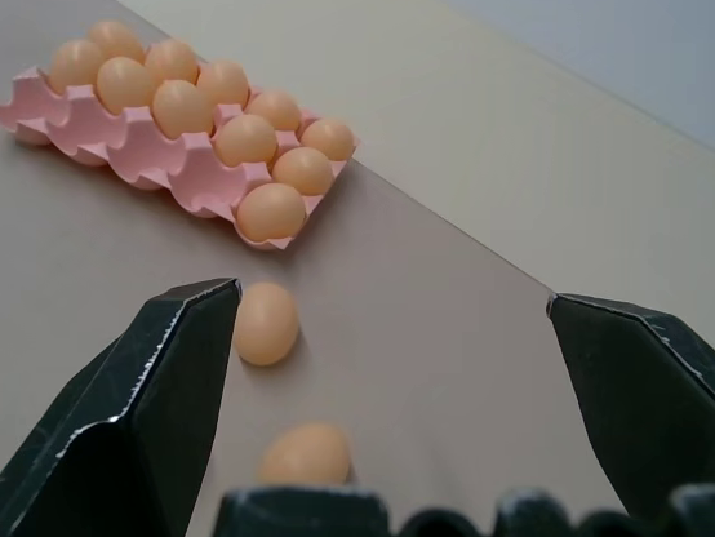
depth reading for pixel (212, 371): 83 mm.
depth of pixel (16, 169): 337 mm.
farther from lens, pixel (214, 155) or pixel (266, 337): Pixel (214, 155).
